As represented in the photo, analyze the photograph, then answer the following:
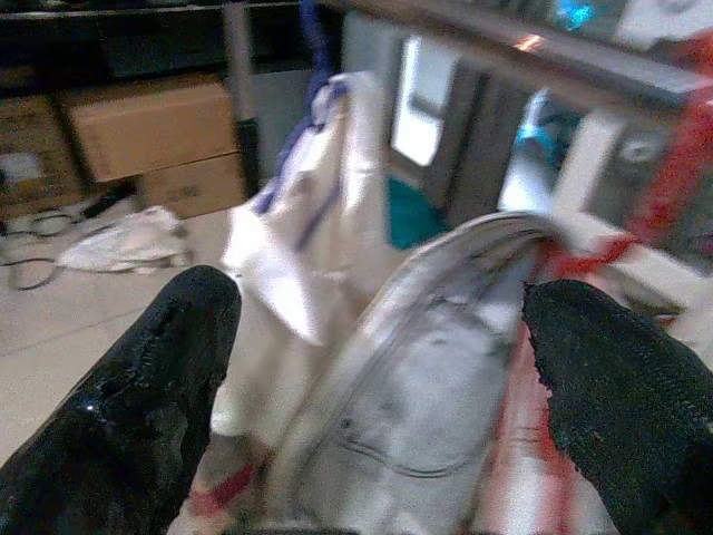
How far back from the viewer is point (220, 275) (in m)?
0.090

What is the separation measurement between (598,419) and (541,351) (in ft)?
0.060

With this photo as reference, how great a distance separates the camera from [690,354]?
6.7cm

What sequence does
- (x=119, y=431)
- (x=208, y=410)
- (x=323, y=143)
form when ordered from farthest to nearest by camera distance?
(x=323, y=143)
(x=208, y=410)
(x=119, y=431)

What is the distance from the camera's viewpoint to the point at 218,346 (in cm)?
8.2

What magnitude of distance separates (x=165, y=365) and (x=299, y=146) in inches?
12.02

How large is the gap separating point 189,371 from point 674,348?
7.5 cm

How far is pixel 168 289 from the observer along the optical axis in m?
0.082

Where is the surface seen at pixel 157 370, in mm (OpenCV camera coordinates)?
(-28, 15, 63)

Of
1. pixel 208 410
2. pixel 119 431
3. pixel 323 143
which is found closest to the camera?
pixel 119 431

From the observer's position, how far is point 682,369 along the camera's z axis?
6.5 centimetres

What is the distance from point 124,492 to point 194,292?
0.032 m

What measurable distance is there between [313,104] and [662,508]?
341 mm

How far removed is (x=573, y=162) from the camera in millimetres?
858

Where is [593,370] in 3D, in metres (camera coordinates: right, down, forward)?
(0.041, 0.019, 0.077)

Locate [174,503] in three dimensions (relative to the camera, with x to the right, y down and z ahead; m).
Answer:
(-0.029, 0.038, 0.070)

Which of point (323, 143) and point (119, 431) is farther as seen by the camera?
point (323, 143)

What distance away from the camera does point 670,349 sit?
0.068 metres

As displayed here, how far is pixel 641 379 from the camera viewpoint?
69 millimetres

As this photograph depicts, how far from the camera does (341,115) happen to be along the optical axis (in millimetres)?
356

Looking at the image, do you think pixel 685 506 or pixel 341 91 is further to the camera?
pixel 341 91

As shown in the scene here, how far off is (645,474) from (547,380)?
0.024 metres

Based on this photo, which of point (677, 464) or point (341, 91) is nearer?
point (677, 464)
